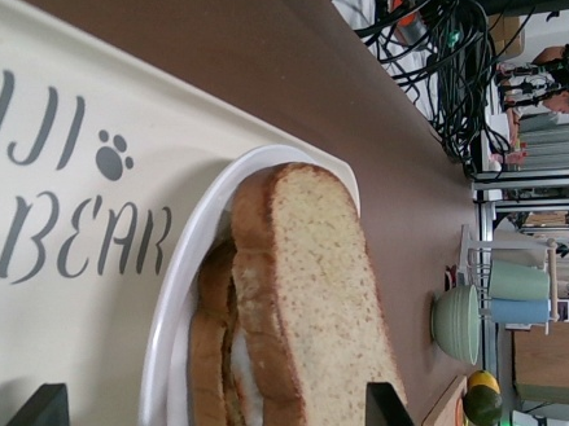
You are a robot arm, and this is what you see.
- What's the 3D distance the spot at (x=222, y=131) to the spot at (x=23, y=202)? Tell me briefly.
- Looks like 12 cm.
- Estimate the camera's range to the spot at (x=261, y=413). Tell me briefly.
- About 19 cm from the camera.
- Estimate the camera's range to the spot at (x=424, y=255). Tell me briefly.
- 73 cm or so.
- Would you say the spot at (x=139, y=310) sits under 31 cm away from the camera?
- yes
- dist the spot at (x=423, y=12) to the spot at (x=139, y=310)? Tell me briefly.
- I'd say 61 cm.
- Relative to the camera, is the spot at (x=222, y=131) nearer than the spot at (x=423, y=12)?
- yes
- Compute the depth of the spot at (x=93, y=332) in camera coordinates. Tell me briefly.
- About 18 cm from the camera.
